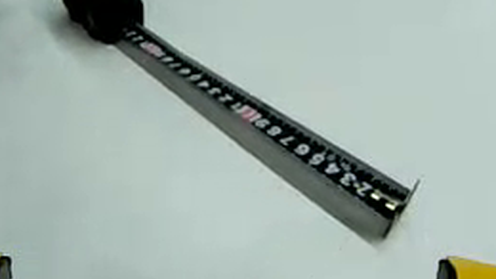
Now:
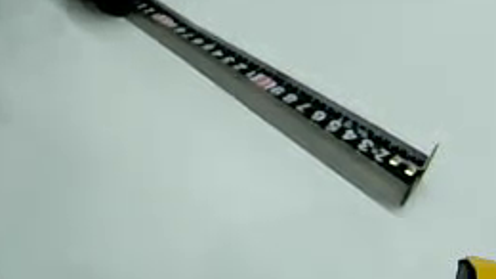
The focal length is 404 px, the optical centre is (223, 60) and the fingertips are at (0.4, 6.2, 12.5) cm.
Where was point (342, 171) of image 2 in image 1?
[324, 204]
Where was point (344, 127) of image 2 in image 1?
[327, 160]
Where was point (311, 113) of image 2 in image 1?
[295, 147]
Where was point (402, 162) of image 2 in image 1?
[383, 196]
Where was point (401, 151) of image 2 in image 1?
[383, 185]
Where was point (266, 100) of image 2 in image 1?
[250, 132]
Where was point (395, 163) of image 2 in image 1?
[377, 197]
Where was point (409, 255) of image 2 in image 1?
out of view
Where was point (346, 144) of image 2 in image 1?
[328, 178]
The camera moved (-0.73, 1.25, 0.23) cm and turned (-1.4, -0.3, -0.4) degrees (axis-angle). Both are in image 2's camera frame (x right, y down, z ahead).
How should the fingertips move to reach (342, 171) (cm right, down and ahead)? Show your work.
Same point in image 1: (324, 204)
Lens distortion: too large to triangulate
Estimated depth ≈ 18.6 cm
Right of the camera ≈ 5.8 cm
Down from the camera ≈ 5.4 cm
From the fingertips = (right, down, depth) − fingertips = (5.8, 5.4, 18.6) − (0.4, 6.2, 12.5) = (5.4, -0.8, 6.1) cm
Between the fingers? no
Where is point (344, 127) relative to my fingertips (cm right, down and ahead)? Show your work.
Same point in image 1: (327, 160)
Lens distortion: too large to triangulate
Estimated depth ≈ 19.4 cm
Right of the camera ≈ 6.0 cm
Down from the camera ≈ 3.3 cm
From the fingertips = (right, down, depth) − fingertips = (6.0, 3.3, 19.4) − (0.4, 6.2, 12.5) = (5.6, -2.9, 6.9) cm
Between the fingers? no
